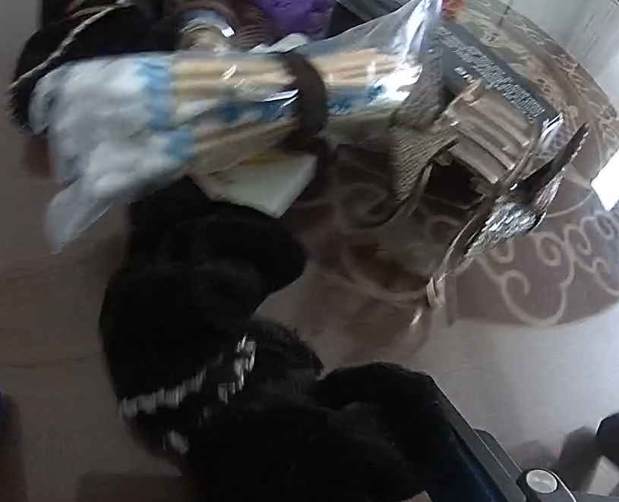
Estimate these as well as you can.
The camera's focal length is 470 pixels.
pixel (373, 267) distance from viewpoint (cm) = 18.1
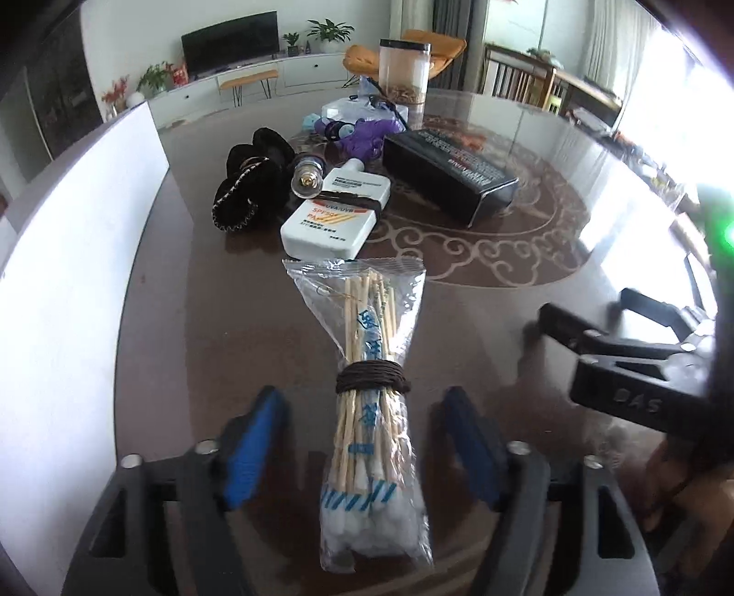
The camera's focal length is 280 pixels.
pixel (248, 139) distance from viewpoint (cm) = 28.3
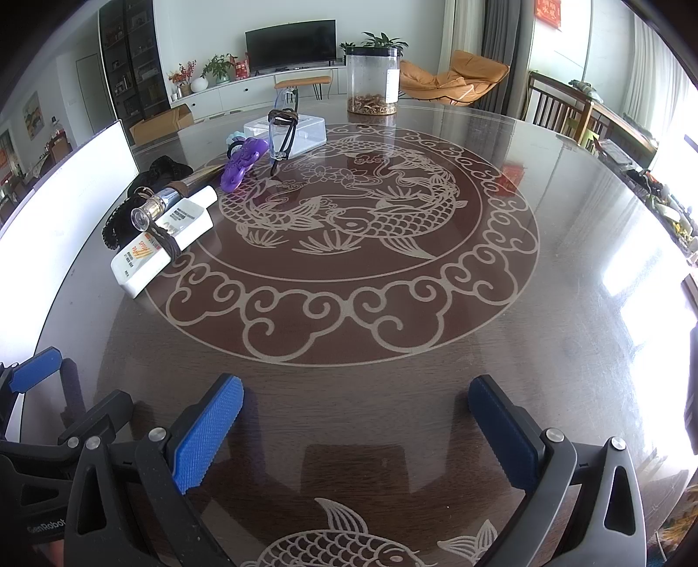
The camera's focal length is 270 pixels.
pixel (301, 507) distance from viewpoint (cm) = 8.4
